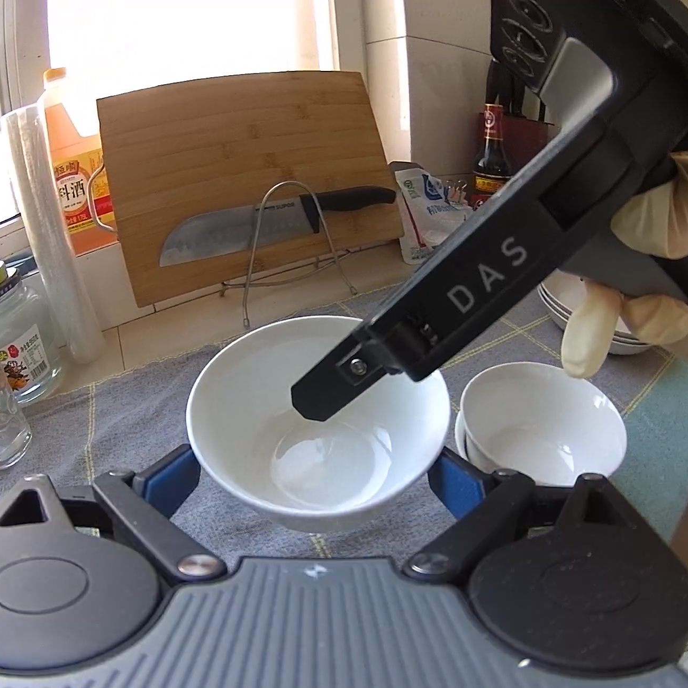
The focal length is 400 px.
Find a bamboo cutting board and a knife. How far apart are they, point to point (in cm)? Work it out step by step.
Bamboo cutting board: pixel (241, 180), depth ≈ 40.6 cm
Knife: pixel (235, 223), depth ≈ 40.5 cm
Gap in the image plane ≈ 5.2 cm
Depth gap = 40.6 − 40.5 = 0.1 cm
Total distance = √(gap in the image plane² + depth gap²) = √(5.2² + 0.1²) = 5.2 cm
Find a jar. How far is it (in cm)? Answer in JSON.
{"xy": [8, 339], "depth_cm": 30.3}
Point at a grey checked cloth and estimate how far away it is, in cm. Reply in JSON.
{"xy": [119, 424], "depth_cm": 31.1}
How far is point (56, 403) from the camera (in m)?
0.34
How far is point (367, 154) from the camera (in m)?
0.47
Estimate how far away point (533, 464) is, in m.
0.24
